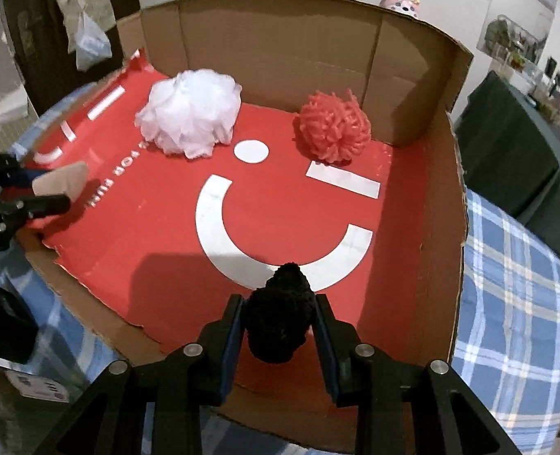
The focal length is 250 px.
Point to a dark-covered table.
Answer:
[524, 148]

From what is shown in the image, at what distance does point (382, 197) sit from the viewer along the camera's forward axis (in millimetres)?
202

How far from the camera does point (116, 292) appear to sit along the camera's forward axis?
0.474ft

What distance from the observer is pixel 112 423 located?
0.124 feet

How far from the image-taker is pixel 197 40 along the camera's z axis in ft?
0.704

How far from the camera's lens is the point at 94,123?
0.701 ft

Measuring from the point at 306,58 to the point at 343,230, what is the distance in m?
0.165

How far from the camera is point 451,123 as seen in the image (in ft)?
0.480

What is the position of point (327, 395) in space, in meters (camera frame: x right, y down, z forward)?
(0.027, 0.094, 0.118)

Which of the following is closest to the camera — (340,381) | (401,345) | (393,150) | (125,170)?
(340,381)

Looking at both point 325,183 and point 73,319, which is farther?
point 325,183

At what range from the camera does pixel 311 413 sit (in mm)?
109

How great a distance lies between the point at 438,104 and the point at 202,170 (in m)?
0.219

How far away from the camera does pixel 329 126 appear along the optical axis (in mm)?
186

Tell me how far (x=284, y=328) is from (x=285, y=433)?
4.9cm

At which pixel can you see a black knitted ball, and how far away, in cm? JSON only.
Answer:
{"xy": [278, 324], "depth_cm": 9.9}

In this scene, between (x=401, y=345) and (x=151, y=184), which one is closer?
(x=401, y=345)

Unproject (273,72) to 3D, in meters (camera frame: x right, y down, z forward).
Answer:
(-0.007, -0.160, 0.226)

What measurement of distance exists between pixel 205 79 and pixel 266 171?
99 millimetres
